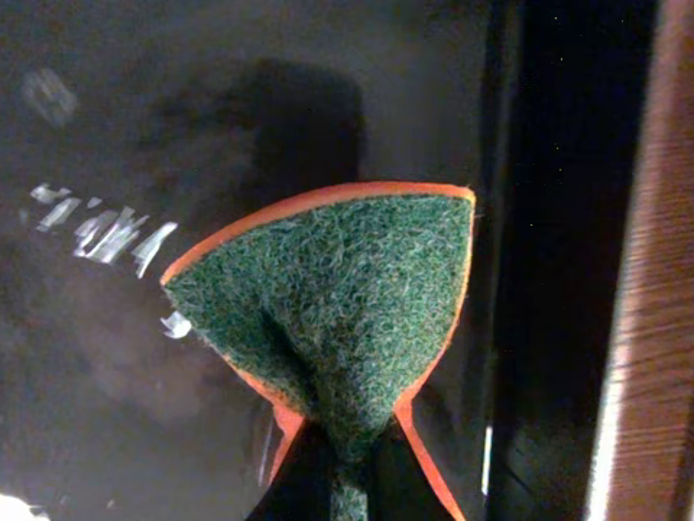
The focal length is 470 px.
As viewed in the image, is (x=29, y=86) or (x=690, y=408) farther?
(x=690, y=408)

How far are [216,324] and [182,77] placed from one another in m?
0.06

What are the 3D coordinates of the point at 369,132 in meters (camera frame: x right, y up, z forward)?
(0.005, 0.031, 0.113)

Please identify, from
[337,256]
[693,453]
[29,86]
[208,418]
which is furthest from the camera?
[693,453]

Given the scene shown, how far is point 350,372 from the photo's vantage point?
3.21 inches

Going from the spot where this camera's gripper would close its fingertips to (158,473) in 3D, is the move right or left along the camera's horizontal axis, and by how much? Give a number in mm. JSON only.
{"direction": "left", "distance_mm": 52}

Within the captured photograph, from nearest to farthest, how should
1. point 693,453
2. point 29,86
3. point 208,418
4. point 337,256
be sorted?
point 337,256, point 29,86, point 208,418, point 693,453

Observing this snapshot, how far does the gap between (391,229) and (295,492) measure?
0.04 metres

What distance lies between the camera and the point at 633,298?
0.13 m

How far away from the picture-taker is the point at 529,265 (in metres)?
0.12

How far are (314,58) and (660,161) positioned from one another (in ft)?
0.31

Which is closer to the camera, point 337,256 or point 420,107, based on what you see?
point 337,256

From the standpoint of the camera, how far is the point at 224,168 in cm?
11.2

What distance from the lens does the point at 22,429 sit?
0.12 meters

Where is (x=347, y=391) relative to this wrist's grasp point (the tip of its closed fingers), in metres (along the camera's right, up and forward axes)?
(-0.001, 0.011, -0.014)

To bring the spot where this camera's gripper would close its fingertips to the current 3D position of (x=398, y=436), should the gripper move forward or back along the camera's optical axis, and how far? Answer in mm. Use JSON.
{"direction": "back", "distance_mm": 19}

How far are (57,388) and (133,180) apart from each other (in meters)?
0.06

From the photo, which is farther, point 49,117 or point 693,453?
point 693,453

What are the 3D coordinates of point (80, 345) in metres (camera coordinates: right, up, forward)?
(-0.066, -0.021, 0.117)

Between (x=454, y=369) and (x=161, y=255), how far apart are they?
0.08m

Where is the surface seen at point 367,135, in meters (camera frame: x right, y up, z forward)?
(0.005, 0.030, 0.113)

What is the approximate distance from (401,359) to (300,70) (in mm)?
69

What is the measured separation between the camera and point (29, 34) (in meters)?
0.10

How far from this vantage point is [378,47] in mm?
108

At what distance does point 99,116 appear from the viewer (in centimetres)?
10.6

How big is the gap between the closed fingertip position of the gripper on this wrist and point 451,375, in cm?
4.7

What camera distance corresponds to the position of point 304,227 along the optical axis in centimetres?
8.3
